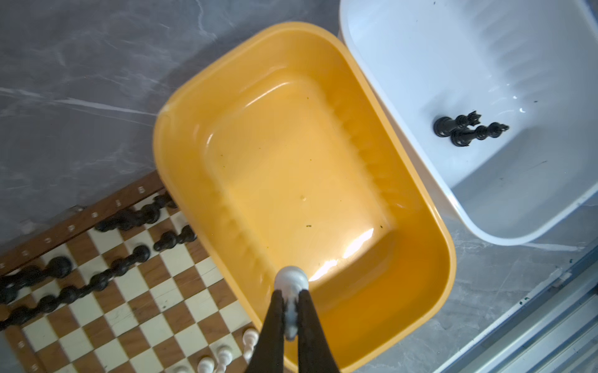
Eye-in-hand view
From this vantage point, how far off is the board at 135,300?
20.9 cm.
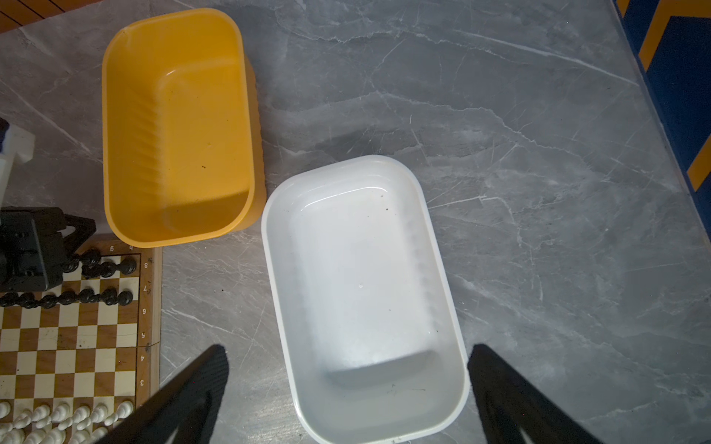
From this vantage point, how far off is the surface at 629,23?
35.7 cm.
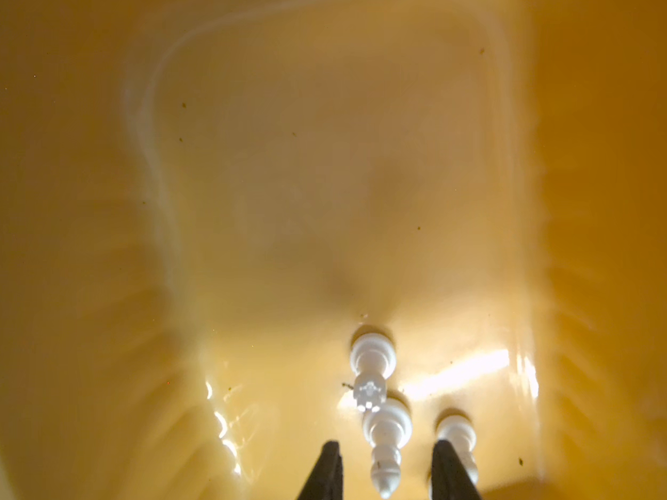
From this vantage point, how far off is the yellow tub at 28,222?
10.7 cm.
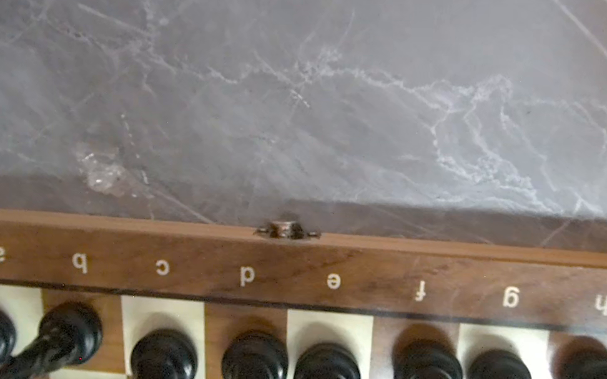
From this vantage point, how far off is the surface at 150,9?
13.1 cm.
